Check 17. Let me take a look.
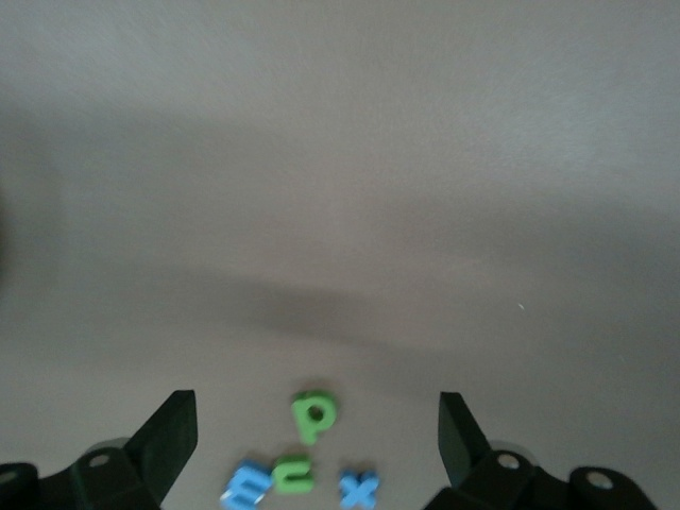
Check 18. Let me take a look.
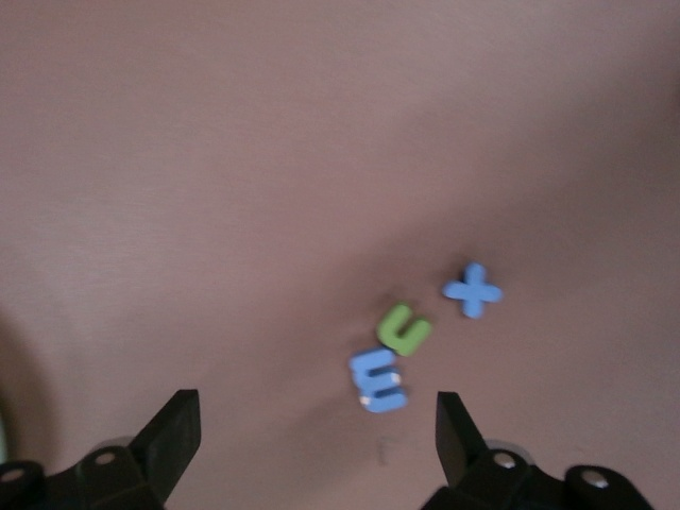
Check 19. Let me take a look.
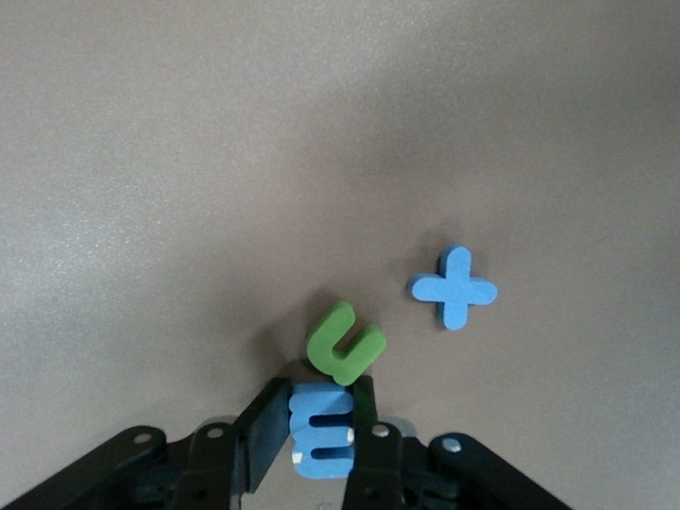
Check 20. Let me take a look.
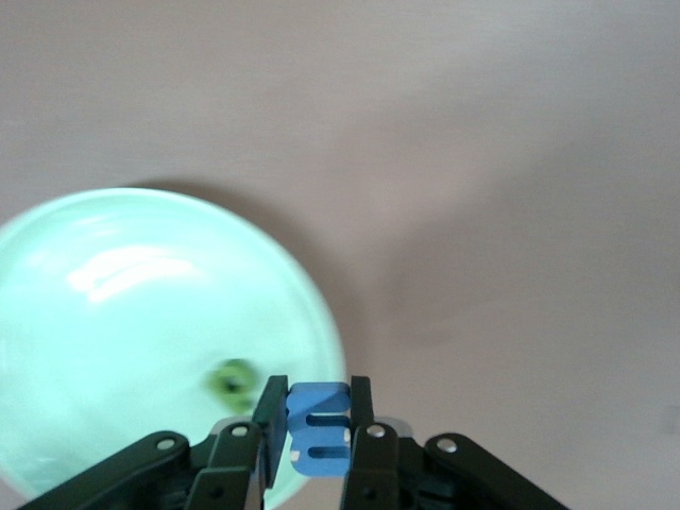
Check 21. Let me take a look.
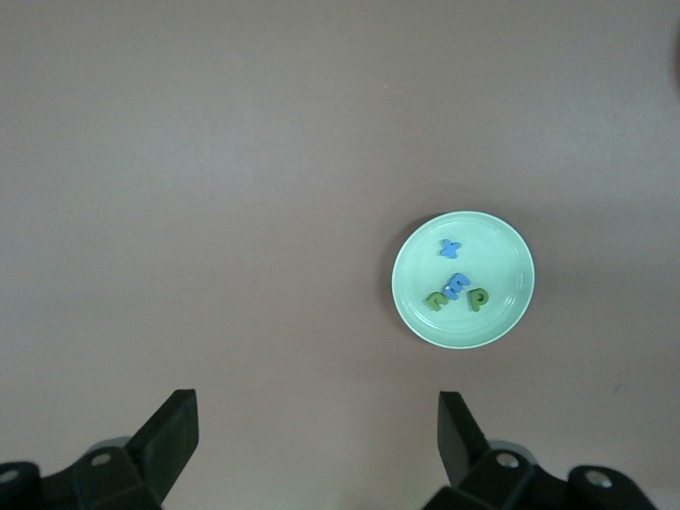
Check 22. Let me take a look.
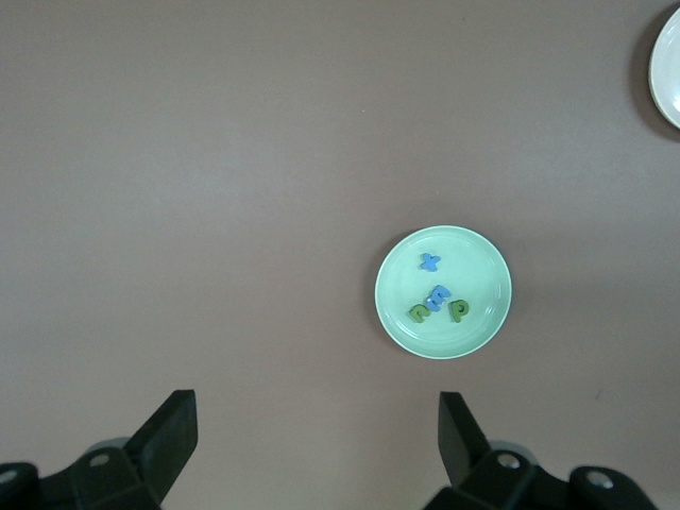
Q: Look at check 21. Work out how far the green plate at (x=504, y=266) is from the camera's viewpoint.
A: It's about 0.595 meters away.
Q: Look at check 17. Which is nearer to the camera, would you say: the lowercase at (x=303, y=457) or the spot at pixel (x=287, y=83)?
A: The spot at pixel (x=287, y=83), by the look of it.
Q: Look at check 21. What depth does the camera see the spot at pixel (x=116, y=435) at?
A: I'd estimate 0.675 meters.
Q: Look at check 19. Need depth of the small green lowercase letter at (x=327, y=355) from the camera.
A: Close to 0.144 meters.
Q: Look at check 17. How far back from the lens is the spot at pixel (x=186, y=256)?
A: Roughly 0.228 meters.
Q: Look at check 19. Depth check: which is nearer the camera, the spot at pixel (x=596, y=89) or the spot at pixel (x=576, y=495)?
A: That would be the spot at pixel (x=596, y=89).
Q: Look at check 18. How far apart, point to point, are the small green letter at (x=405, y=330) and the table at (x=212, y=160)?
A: Roughly 0.139 meters in a straight line.
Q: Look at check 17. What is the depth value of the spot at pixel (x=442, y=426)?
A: 0.144 meters.
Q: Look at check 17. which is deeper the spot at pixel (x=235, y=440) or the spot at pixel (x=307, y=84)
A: It's the spot at pixel (x=235, y=440).
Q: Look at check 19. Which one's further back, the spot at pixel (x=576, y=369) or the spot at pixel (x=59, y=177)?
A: It's the spot at pixel (x=576, y=369).
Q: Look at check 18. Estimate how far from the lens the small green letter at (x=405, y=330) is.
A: I'd estimate 0.232 meters.
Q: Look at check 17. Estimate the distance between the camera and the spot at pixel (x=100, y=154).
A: About 0.213 meters from the camera.
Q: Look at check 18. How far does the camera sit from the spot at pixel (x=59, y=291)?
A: 0.227 meters or so.
